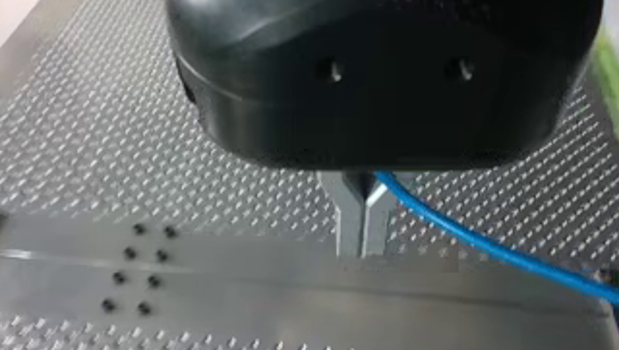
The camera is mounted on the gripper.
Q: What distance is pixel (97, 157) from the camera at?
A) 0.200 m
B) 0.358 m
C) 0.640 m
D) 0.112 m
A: C) 0.640 m
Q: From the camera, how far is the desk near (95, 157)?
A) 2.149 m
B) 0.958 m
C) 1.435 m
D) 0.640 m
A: D) 0.640 m
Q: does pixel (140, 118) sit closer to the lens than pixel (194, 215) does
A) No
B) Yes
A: A) No
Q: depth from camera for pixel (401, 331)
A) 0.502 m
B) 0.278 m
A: A) 0.502 m
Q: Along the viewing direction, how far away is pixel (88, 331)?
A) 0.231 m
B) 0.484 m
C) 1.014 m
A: B) 0.484 m
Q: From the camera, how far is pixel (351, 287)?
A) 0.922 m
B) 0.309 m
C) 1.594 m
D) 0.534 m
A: D) 0.534 m
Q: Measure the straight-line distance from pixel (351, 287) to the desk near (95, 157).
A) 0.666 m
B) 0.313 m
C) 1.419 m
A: B) 0.313 m
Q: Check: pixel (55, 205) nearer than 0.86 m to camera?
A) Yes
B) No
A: A) Yes
